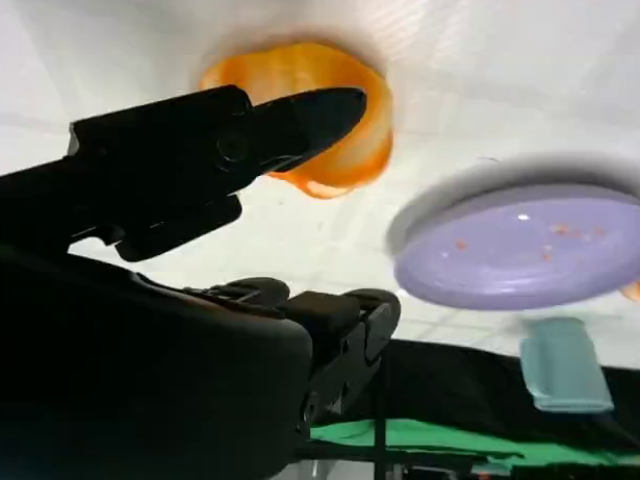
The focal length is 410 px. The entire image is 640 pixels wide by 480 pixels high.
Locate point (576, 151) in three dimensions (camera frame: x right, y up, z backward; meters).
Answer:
(0.154, 0.053, -0.244)

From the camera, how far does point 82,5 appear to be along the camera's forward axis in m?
0.185

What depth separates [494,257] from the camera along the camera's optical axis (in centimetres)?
35.5

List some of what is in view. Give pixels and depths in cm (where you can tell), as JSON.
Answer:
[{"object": "bun", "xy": [373, 143]}, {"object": "plate", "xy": [516, 250], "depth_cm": 34.2}]

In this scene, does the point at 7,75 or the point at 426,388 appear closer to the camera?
the point at 7,75

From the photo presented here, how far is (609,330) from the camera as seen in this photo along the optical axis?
1.685ft

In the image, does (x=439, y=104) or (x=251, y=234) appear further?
(x=251, y=234)

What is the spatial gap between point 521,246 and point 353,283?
0.166m

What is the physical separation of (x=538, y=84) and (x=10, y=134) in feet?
1.023

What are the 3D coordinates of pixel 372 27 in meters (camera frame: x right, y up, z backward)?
(0.024, 0.097, -0.186)

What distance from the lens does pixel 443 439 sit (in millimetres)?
788

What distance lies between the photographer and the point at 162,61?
0.678ft

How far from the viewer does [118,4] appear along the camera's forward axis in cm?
18.4

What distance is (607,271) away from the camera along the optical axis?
1.106 ft

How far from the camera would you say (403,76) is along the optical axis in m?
0.207

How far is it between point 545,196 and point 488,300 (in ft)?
0.576

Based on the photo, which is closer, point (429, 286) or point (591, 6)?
point (591, 6)

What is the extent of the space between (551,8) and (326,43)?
3.88 inches
